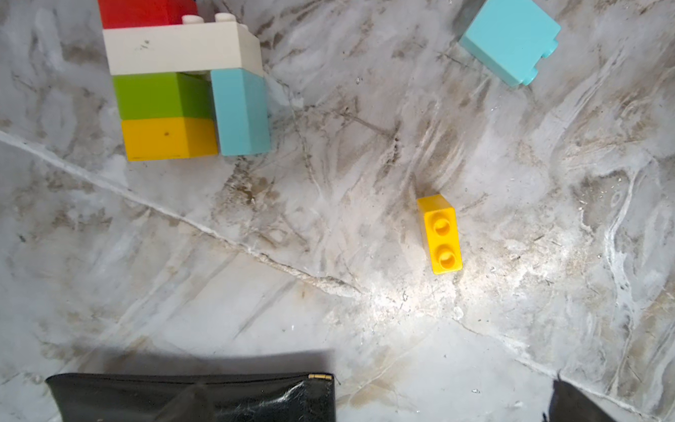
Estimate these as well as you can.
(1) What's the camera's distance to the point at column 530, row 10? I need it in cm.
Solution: About 16.1cm.
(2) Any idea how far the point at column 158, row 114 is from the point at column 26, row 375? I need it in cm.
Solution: About 21.3cm.
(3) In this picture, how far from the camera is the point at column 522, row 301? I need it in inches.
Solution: About 8.2in.
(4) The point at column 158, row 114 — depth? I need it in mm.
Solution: About 182mm.
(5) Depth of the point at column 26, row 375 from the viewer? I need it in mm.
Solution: About 265mm.
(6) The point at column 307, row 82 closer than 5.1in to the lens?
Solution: No.
